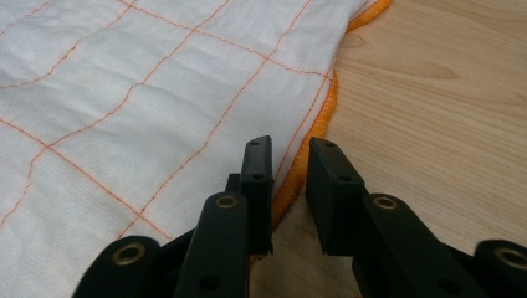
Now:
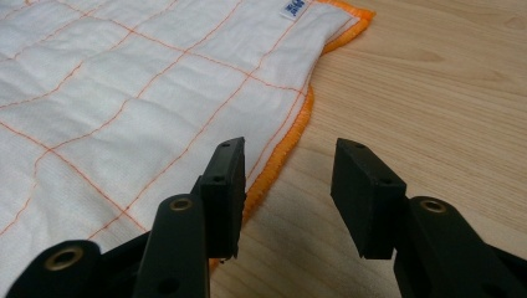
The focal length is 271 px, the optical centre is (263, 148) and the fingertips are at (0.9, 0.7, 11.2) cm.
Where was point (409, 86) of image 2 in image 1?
[419, 110]
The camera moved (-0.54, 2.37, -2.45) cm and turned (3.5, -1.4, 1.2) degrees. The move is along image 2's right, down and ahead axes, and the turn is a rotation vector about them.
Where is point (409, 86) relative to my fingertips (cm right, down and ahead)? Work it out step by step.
Same point in image 1: (419, 110)
Lens distortion: small
Corrected for the turn = (419, 110) rotated by (-3.5, 1.4, -1.2) degrees = (426, 123)
Shift in y = 123 - 86 = 37 px
Pixels from centre = 123 - 148 = -25 px
Depth = (focal length × move down - pixels from centre × move ahead) / shift = (271 × 2.37 - (-25) × (-2.45)) / 37 = (642.27 - 61.25) / 37 = 581.02 / 37 = 15.7 cm
Right of the camera ≈ 8.6 cm
Down from the camera ≈ -3.7 cm
From the fingertips = (right, down, depth) - fingertips = (8.6, -3.7, 15.7) - (0.9, 0.7, 11.2) = (7.7, -4.4, 4.5) cm
Between the fingers? no
